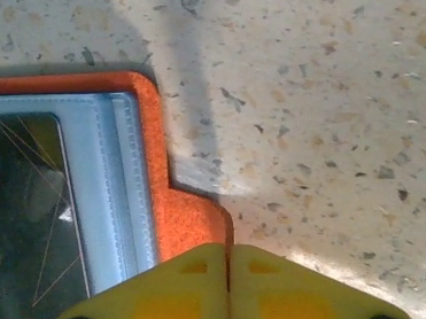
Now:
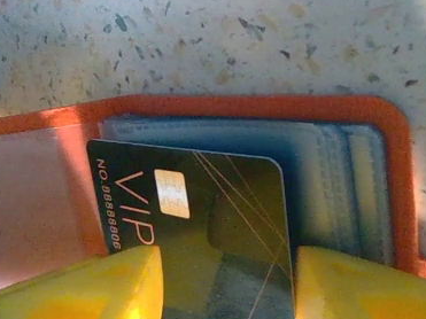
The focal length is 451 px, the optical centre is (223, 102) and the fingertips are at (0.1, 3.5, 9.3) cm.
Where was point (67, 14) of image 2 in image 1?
[19, 28]
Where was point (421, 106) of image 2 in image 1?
[364, 193]
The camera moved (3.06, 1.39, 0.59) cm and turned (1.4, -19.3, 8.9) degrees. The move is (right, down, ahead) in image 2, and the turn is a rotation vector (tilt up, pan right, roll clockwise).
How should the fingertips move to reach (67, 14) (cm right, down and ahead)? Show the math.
In image 1: (19, 28)
Lens distortion: small
Without the rotation = (19, 28) rotated by (-1.4, 19.3, -8.9) degrees = (176, 64)
Parallax in x = 176 - 67 = 109 px
Pixels from centre = 176 - 223 = -47 px
Depth = (focal length · move right - pixels from centre · move ahead) / parallax = (451 · 3.06 - (-47) · 0.59) / 109 = (1380.06 - (-27.73)) / 109 = 1407.79 / 109 = 12.9 cm
Right of the camera = (x - centre x) · depth / focal length = (67 - 223) · 12.9 / 451 = -4.5 cm
Down from the camera = (y - centre y) · depth / focal length = (14 - 102) · 12.9 / 451 = -2.5 cm
From the fingertips = (right, down, depth) - fingertips = (-4.5, -2.5, 12.9) - (0.1, 3.5, 9.3) = (-4.6, -6.0, 3.6) cm
Between the fingers? no
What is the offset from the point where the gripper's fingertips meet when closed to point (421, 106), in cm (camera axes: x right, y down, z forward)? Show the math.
In image 1: (364, 193)
Lens distortion: small
Without the rotation = (364, 193) rotated by (-1.4, 19.3, -8.9) degrees = (577, 183)
Parallax in x = 577 - 421 = 156 px
Pixels from centre = 577 - 223 = 354 px
Depth = (focal length · move right - pixels from centre · move ahead) / parallax = (451 · 3.06 - 354 · 0.59) / 156 = (1380.06 - 208.86) / 156 = 1171.2 / 156 = 7.5 cm
Right of the camera = (x - centre x) · depth / focal length = (421 - 223) · 7.5 / 451 = 3.3 cm
Down from the camera = (y - centre y) · depth / focal length = (106 - 102) · 7.5 / 451 = 0.1 cm
From the fingertips = (right, down, depth) - fingertips = (3.3, 0.1, 7.5) - (0.1, 3.5, 9.3) = (3.2, -3.4, -1.8) cm
Between the fingers? no
